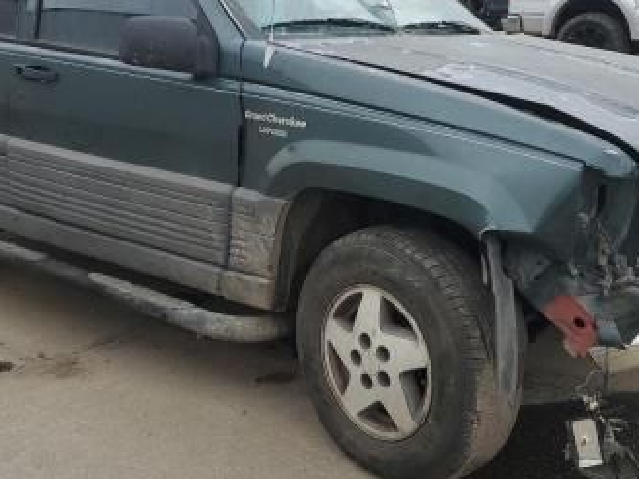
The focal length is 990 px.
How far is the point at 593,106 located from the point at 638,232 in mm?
408

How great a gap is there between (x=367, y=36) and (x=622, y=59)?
1091mm

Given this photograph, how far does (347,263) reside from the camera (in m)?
3.24

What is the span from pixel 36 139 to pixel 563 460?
97.4 inches

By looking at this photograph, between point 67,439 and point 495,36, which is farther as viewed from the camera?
point 495,36

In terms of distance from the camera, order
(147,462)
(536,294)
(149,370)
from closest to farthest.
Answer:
1. (536,294)
2. (147,462)
3. (149,370)

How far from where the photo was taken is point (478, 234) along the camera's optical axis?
2.88m

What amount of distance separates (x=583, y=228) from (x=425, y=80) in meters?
0.70

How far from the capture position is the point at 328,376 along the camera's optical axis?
339cm

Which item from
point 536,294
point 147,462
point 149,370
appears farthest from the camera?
point 149,370

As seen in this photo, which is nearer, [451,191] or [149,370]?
[451,191]

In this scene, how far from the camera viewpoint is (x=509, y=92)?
9.80 feet

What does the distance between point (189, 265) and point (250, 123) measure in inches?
24.4

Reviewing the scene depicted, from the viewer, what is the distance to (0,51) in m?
4.27

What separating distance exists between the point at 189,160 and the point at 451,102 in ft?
3.56

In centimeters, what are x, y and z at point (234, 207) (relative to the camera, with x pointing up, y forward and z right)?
(11, 350, -30)

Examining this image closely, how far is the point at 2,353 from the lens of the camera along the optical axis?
438cm

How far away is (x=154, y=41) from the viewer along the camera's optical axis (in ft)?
11.3

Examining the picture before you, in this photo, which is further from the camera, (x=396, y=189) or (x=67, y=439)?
(x=67, y=439)

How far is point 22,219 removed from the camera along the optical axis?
4.33 m

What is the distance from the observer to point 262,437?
11.9 feet

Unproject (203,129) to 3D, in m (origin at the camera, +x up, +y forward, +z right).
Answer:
(0.40, 3.56, -0.42)

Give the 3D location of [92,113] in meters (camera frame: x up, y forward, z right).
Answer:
(0.50, 3.91, -0.90)
